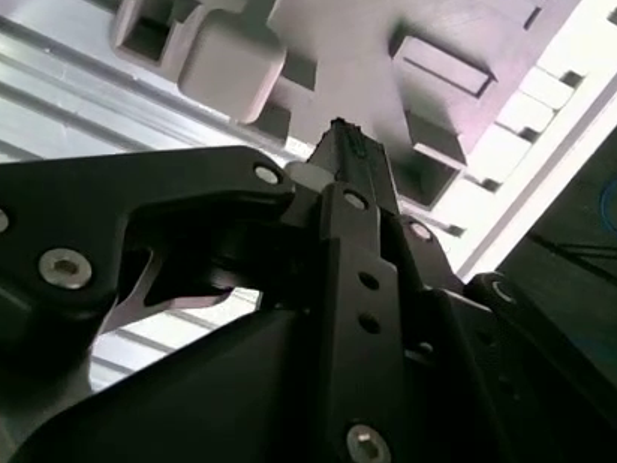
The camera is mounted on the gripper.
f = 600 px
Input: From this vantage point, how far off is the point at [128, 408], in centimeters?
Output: about 7 cm
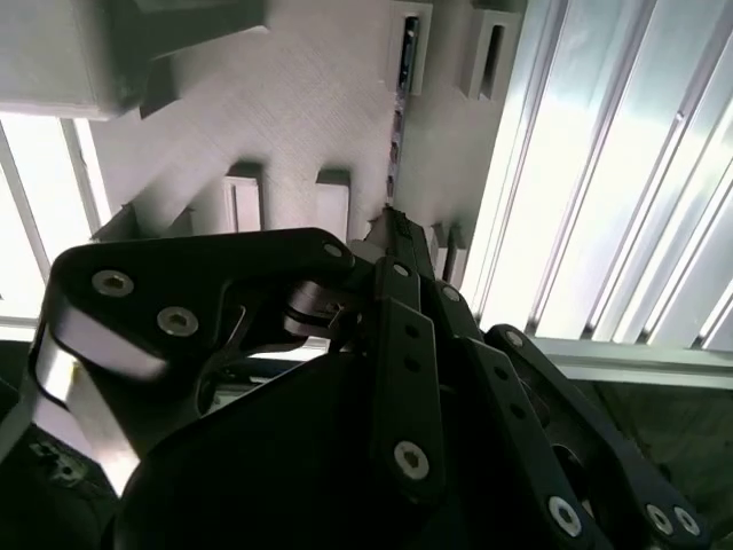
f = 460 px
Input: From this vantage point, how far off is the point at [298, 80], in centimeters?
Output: about 22 cm
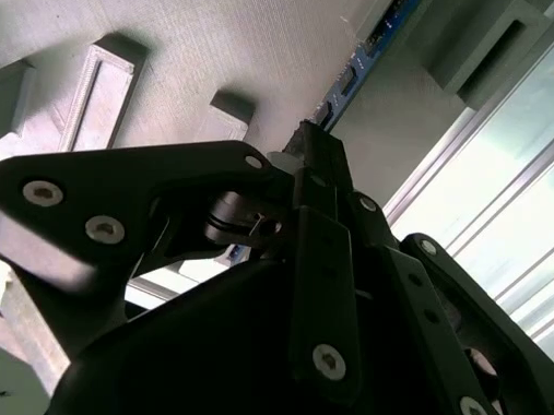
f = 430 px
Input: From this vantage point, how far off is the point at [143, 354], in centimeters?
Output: about 6 cm
